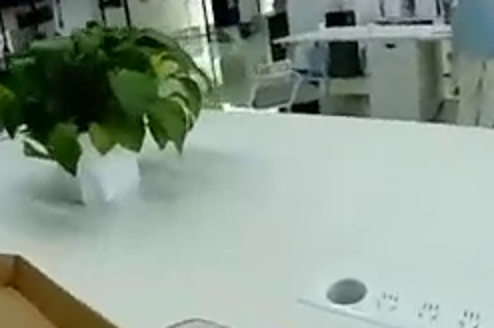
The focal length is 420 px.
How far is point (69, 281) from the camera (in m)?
0.475
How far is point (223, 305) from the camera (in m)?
0.400
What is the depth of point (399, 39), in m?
2.643
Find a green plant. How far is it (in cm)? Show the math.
Location: (87, 97)
Edge pixels: (78, 30), (108, 151)
Span in pixels = sqrt((108 - 78)^2 + (151 - 30)^2) = 125 px
Real span: about 18.4 cm
Depth = focal length * real span / span in pixels = 420 * 18.4 / 125 = 61.8 cm
